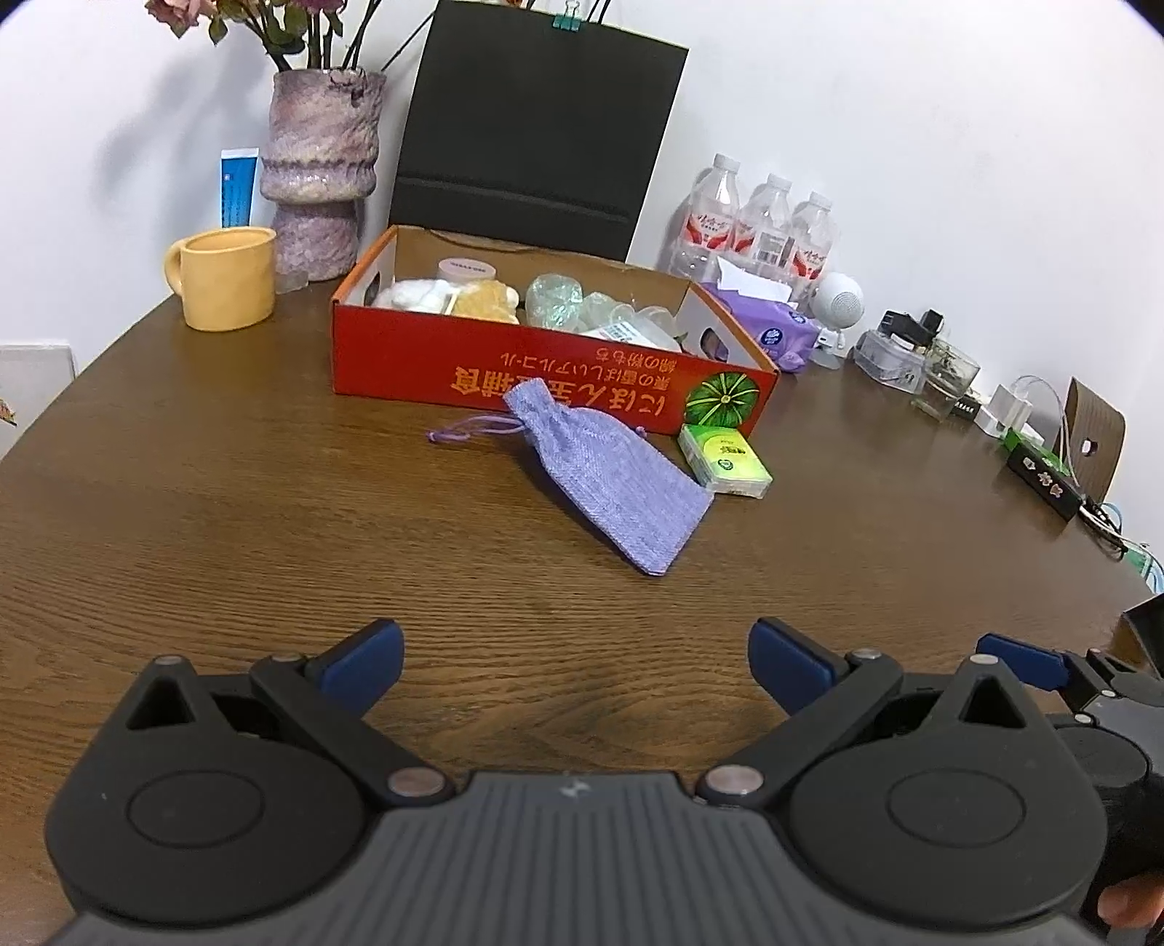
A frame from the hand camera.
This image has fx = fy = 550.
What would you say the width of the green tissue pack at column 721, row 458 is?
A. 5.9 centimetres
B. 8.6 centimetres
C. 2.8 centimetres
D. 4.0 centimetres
A
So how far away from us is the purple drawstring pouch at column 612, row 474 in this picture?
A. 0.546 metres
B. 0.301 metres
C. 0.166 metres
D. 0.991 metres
B
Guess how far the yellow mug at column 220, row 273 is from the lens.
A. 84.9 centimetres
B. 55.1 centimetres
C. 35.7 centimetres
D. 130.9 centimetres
C
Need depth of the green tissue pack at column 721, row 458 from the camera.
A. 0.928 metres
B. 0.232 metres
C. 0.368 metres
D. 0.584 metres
C
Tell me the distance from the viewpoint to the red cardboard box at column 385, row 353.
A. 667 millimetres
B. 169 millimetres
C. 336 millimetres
C
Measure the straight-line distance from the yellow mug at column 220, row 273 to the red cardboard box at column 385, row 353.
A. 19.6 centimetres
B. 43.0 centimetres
A
